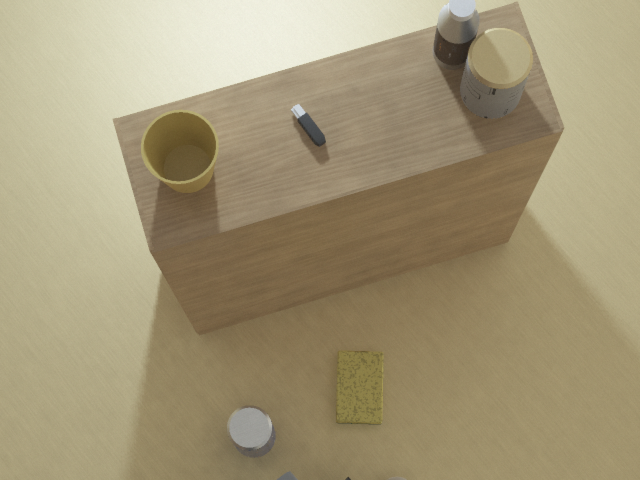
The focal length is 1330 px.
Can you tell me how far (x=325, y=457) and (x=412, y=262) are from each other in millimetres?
328

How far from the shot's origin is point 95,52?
2.22 meters

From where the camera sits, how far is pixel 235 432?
6.365ft

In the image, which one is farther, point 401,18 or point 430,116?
point 401,18

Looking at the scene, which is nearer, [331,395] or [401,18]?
[331,395]

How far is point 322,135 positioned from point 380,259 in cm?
41.7

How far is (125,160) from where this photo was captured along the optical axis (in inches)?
63.11

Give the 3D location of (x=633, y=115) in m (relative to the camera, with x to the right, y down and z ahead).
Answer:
(0.512, -0.203, 2.181)

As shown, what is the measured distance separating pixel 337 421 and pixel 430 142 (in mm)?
597

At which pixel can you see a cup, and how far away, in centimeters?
(181,150), 160.1 centimeters

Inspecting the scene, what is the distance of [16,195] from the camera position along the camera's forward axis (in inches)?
85.10

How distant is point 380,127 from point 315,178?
101 millimetres

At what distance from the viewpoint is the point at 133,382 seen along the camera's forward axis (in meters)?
2.08

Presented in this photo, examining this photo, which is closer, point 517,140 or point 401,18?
point 517,140

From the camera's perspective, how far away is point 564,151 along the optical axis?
216.7cm

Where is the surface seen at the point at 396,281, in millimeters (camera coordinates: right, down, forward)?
(121, 66, 2117)

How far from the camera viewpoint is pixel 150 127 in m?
1.53

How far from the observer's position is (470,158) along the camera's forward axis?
1598 millimetres
